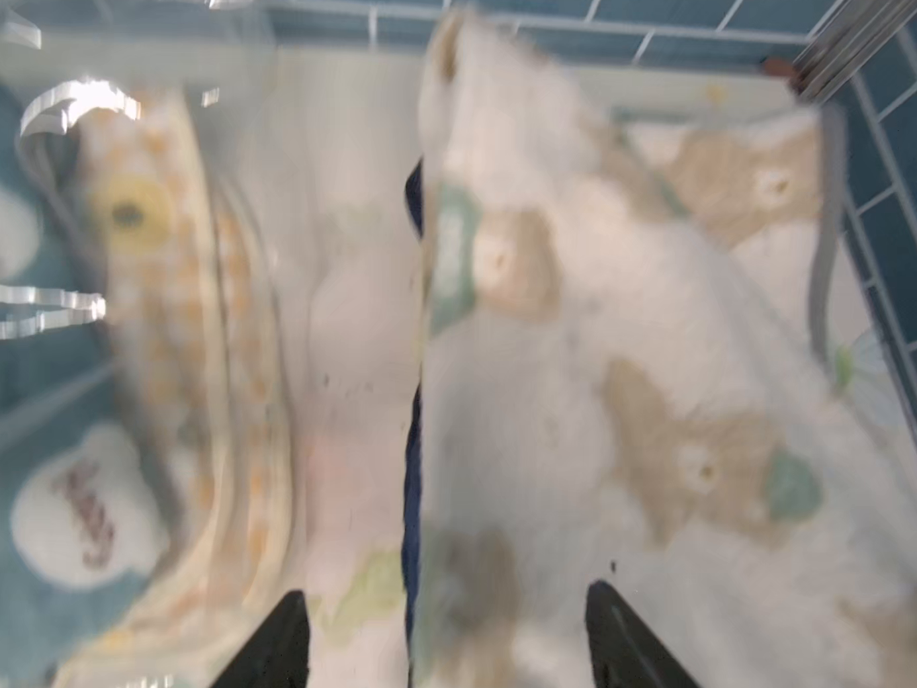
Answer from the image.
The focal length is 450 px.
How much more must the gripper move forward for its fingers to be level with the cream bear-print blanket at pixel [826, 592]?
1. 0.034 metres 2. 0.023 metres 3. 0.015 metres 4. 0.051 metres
4
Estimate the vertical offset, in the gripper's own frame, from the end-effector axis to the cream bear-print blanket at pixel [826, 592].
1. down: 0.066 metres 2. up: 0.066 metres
1
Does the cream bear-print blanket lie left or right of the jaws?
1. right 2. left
1
